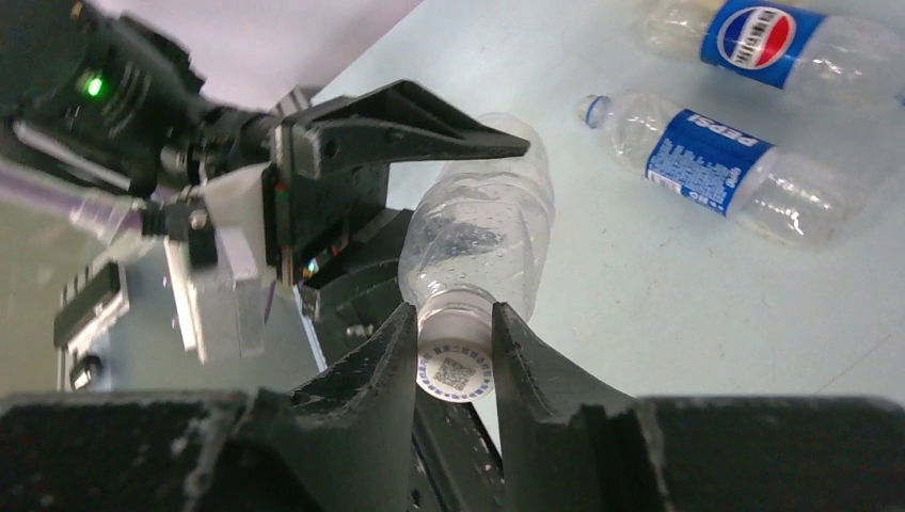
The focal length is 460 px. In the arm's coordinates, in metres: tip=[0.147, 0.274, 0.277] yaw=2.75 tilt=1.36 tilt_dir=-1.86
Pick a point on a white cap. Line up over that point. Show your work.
White cap: pixel (454, 336)
Going straight down, the gripper lands at: (454, 311)
Error right in the picture ≈ 0.005 m
Error up in the picture ≈ -0.011 m
Picture right, in the arm's axes = (cos(yaw), sin(yaw)) = (cos(2.75), sin(2.75)) = (-0.924, 0.382)
Picture up, in the arm's axes = (-sin(yaw), cos(yaw)) = (-0.382, -0.924)
Move = error right · picture right + error up · picture up = 0.005 · (-0.924, 0.382) + (-0.011) · (-0.382, -0.924) = (0.000, 0.012) m
Target = tip + move = (0.147, 0.274) + (0.000, 0.012) = (0.147, 0.286) m
Length of the move = √(0.000² + 0.012²) = 0.012 m
Lined up before moving (within 0.02 m)? 0.012 < 0.02, so yes
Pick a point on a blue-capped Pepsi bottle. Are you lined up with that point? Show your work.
Blue-capped Pepsi bottle: pixel (827, 58)
Going straight down, the gripper lands at: (454, 311)
Error right in the picture ≈ 0.212 m
Error up in the picture ≈ 0.242 m
Picture right, in the arm's axes = (cos(yaw), sin(yaw)) = (cos(2.75), sin(2.75)) = (-0.924, 0.382)
Picture up, in the arm's axes = (-sin(yaw), cos(yaw)) = (-0.382, -0.924)
Move = error right · picture right + error up · picture up = 0.212 · (-0.924, 0.382) + 0.242 · (-0.382, -0.924) = (-0.288, -0.143) m
Target = tip + move = (0.147, 0.274) + (-0.288, -0.143) = (-0.141, 0.131) m
Length of the move = √((-0.288)² + (-0.143)²) = 0.322 m
Lined up (within 0.02 m)? 0.322 ≥ 0.02, so no
